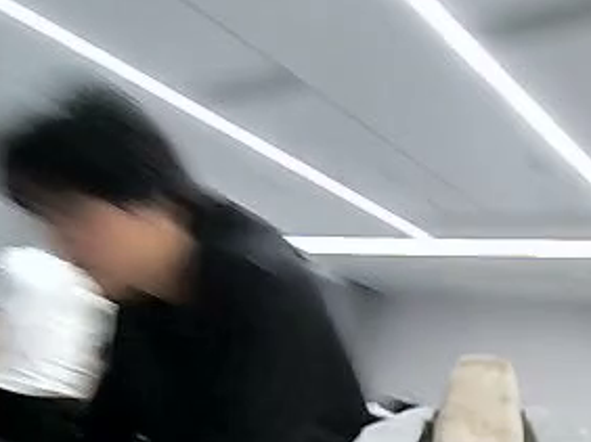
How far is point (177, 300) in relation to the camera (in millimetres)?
983

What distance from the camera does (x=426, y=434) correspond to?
81 mm

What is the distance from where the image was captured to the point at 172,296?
987 millimetres

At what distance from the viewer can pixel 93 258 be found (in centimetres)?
98.8

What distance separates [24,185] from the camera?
988mm

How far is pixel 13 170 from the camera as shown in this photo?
993 millimetres
